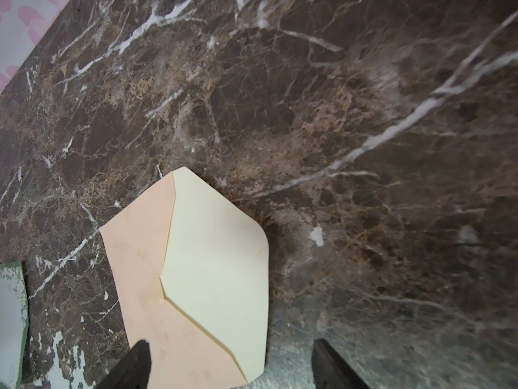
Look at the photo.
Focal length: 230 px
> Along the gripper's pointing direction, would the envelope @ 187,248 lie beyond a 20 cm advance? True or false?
False.
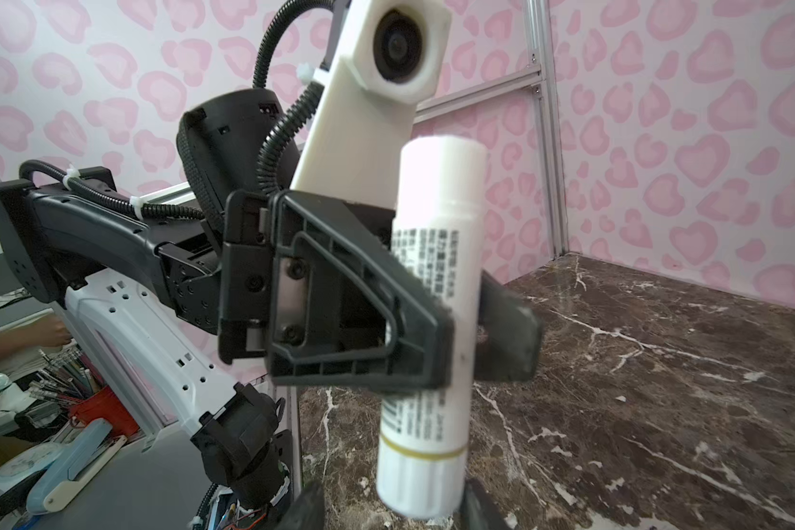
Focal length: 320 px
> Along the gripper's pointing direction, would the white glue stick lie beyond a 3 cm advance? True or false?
False.
